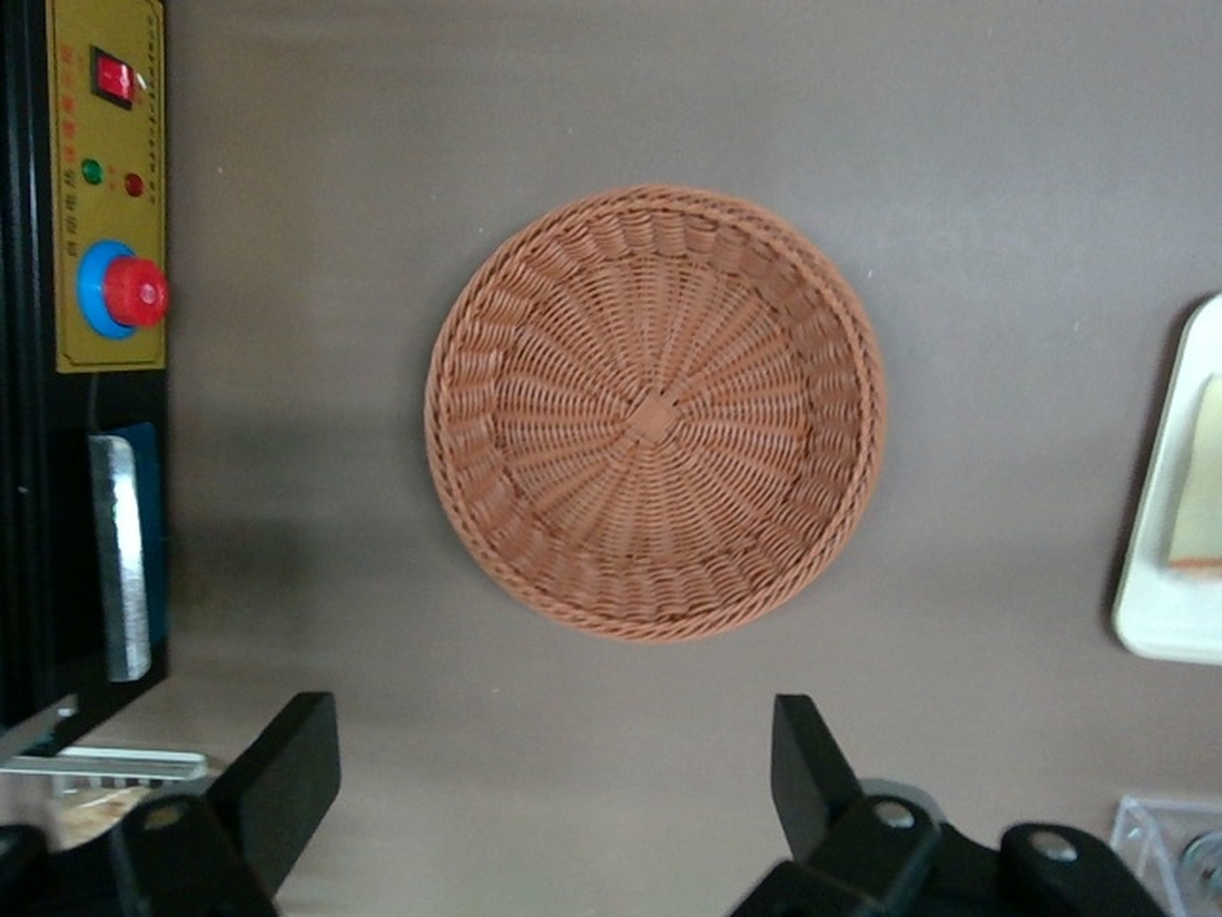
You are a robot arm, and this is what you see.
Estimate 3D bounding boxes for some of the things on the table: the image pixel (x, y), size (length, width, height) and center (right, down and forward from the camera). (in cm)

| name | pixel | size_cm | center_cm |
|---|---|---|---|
| round wicker basket | [655, 413] | [28.5, 28.3, 5.8] | [2.7, -2.5, 50.1] |

